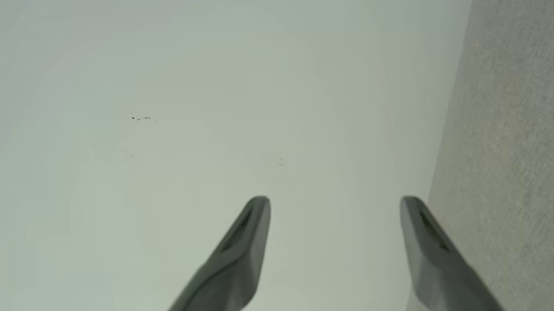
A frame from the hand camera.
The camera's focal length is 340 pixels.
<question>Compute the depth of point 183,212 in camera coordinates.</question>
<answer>Approximately 79.4 centimetres</answer>
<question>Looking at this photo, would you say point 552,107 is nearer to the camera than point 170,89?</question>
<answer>Yes</answer>
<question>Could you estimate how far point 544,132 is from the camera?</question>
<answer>Approximately 18.3 centimetres</answer>
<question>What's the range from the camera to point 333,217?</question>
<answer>Approximately 73.3 centimetres</answer>
